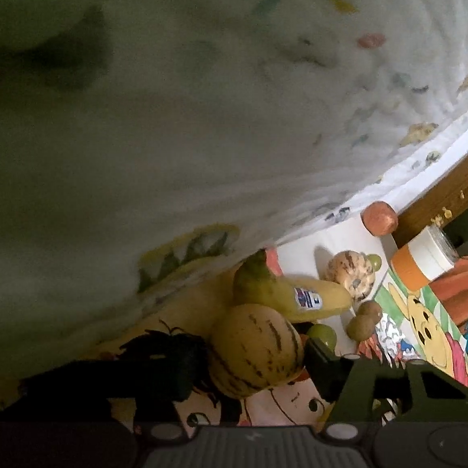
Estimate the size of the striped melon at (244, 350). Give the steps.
Actual size ≈ 4.6 cm
Opposite edges: (208, 363), (296, 332)
Apparent size = √((296 − 208)² + (363 − 332)²) = 93 px
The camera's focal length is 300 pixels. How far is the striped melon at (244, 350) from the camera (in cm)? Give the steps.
Depth = focal length × actual size / apparent size = 300 × 4.6 / 93 = 14.8 cm
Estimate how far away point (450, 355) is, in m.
0.460
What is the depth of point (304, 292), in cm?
21.4
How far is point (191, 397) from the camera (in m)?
0.149
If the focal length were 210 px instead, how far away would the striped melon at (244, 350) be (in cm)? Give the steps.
Depth = focal length × actual size / apparent size = 210 × 4.6 / 93 = 10.4 cm
